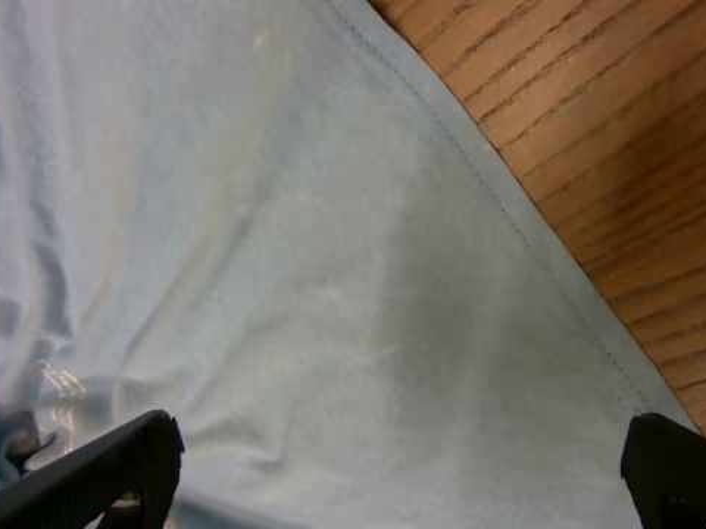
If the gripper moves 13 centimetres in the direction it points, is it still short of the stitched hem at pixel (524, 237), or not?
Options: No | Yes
No
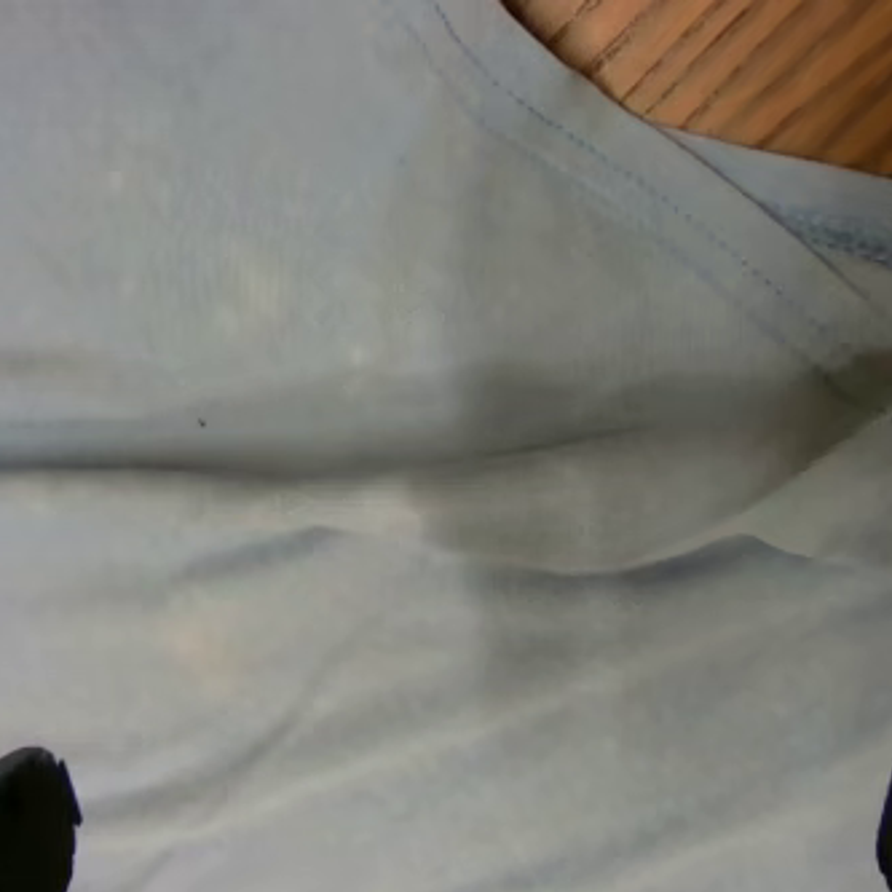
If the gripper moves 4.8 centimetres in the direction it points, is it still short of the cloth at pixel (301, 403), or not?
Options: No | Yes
Yes
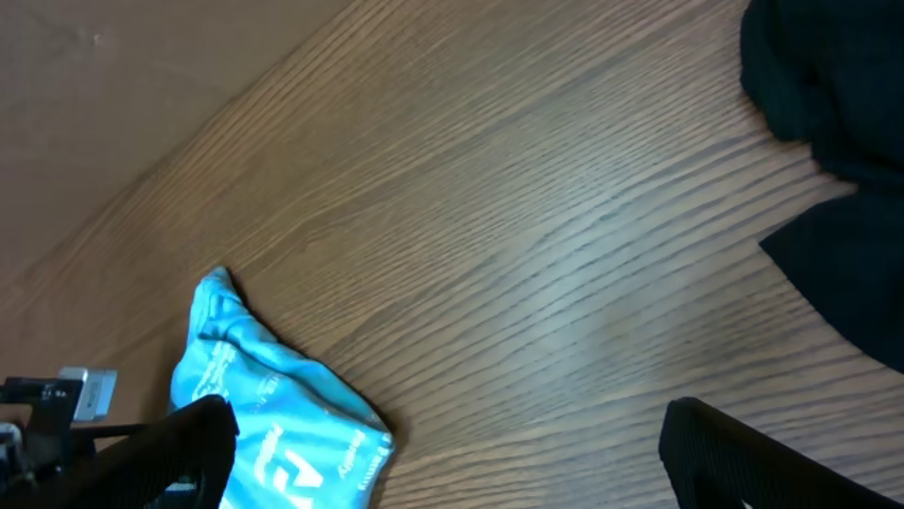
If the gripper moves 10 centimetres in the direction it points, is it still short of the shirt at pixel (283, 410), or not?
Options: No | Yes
Yes
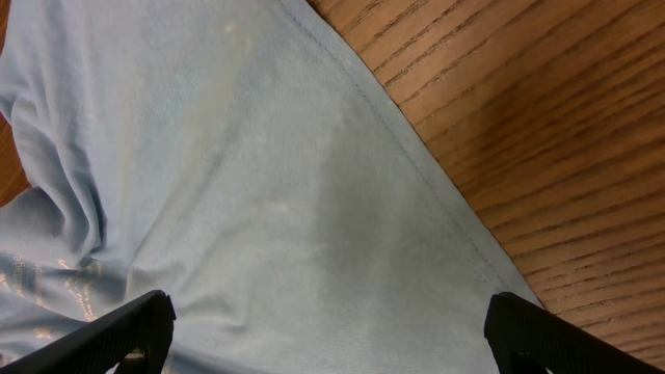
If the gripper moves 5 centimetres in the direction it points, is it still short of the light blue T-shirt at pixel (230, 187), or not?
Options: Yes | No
Yes
